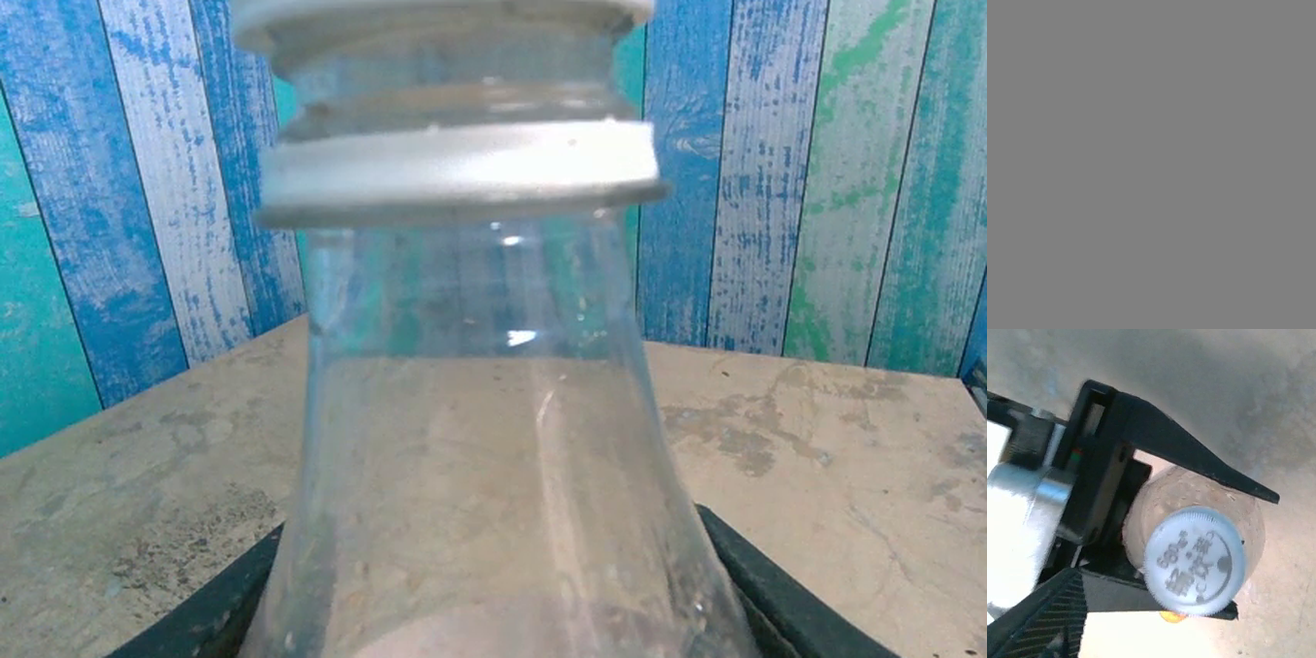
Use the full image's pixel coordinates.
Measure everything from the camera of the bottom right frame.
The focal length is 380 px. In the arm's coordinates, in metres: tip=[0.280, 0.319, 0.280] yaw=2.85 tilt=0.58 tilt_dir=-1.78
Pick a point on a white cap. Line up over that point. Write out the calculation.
White cap: pixel (1194, 559)
Going straight down, the gripper lands at: (1203, 578)
Gap right in the image ≈ -0.003 m
Gap up in the image ≈ 0.005 m
Image right, in the arm's axes = (cos(yaw), sin(yaw)) = (cos(2.85), sin(2.85)) = (-0.958, 0.287)
Image up, in the arm's axes = (-sin(yaw), cos(yaw)) = (-0.287, -0.958)
Move = gap right × image right + gap up × image up = -0.003 × (-0.958, 0.287) + 0.005 × (-0.287, -0.958) = (0.001, -0.006) m
New position = tip + move = (0.280, 0.319) + (0.001, -0.006) = (0.281, 0.313) m
Distance to move = √(0.001² + (-0.006)²) = 0.006 m
Already lined up (within 0.02 m)? 0.006 < 0.02, so yes
